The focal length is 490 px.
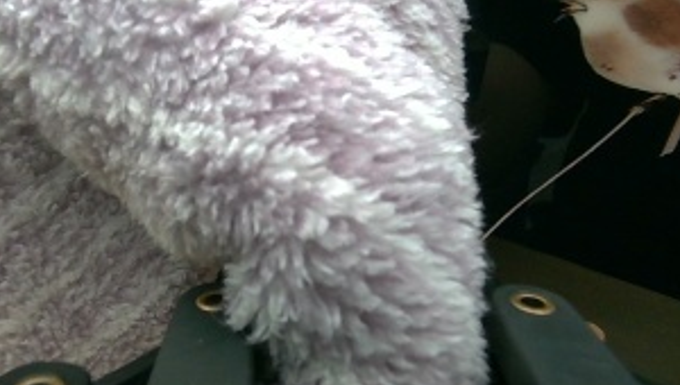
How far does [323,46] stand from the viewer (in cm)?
6.8

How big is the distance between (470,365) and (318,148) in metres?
0.04

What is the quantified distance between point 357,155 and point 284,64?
0.02 meters

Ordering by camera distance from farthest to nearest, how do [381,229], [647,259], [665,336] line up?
[647,259]
[665,336]
[381,229]

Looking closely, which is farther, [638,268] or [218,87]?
[638,268]

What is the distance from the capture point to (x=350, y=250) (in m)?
0.06

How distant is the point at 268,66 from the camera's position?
0.218 feet

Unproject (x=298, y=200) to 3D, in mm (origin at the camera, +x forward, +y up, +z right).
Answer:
(63, -1, -6)

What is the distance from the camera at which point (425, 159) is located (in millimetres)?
66

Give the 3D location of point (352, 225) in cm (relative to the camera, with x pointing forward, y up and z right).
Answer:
(6.2, -0.4, 0.1)

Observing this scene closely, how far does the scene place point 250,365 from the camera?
0.06 metres

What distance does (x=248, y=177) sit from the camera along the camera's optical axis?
2.56 inches

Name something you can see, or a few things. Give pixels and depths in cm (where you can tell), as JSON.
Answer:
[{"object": "cloth", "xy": [250, 152], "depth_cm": 6.5}, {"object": "painted bird", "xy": [644, 32]}]

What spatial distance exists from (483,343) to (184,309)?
0.145 feet

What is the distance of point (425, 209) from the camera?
0.07 m

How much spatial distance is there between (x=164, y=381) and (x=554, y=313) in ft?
0.18

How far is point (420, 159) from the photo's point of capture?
66 millimetres

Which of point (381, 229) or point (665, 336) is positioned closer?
point (381, 229)
